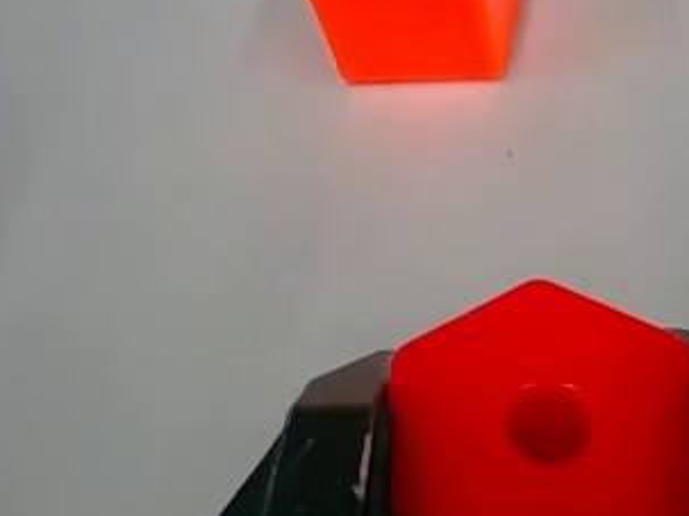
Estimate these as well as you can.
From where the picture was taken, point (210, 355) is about 5.2 in away.
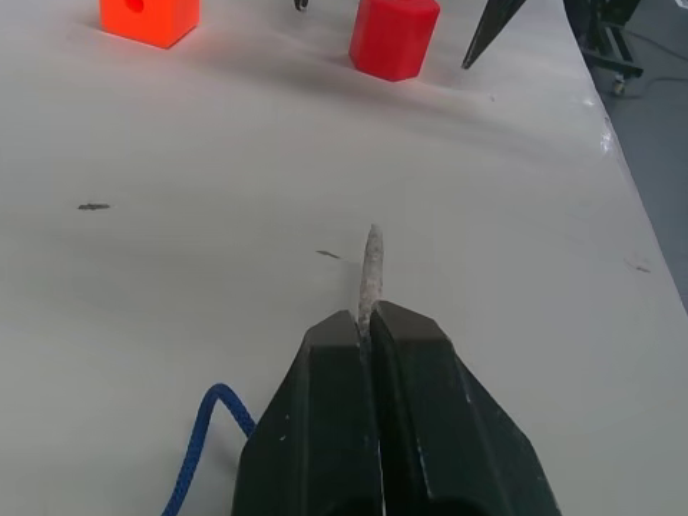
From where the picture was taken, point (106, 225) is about 5.5 in away.
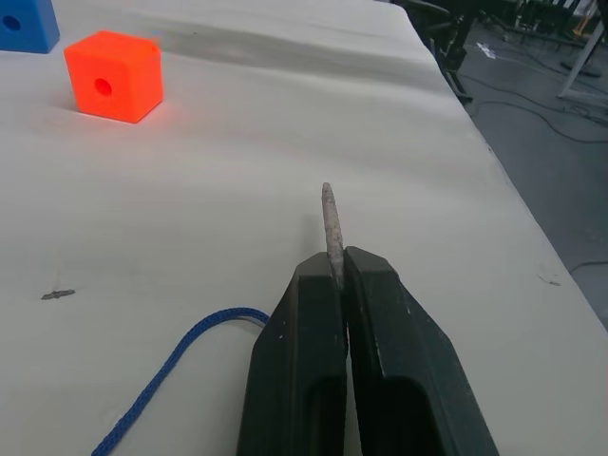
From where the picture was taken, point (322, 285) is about 3.0 in away.
